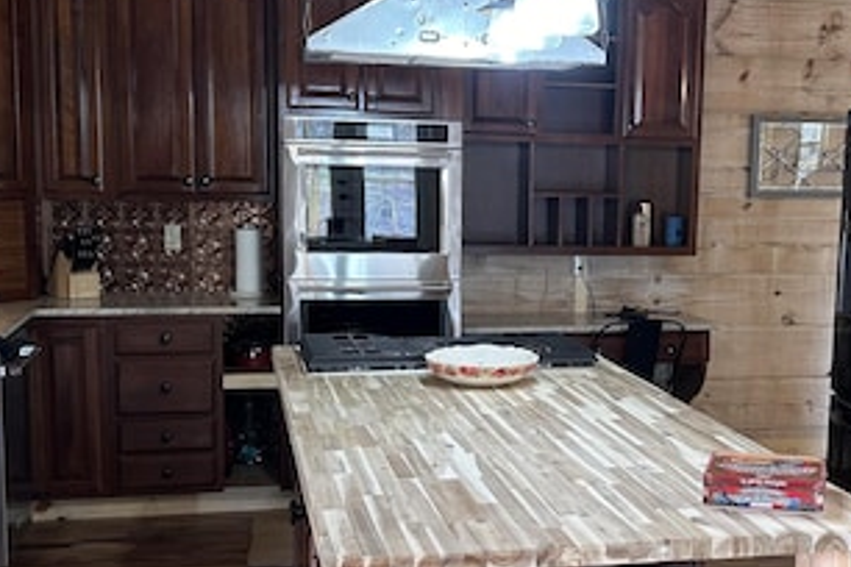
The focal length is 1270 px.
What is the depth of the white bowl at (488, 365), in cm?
338.9
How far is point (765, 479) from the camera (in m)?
2.230
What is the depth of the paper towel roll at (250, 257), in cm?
541.8
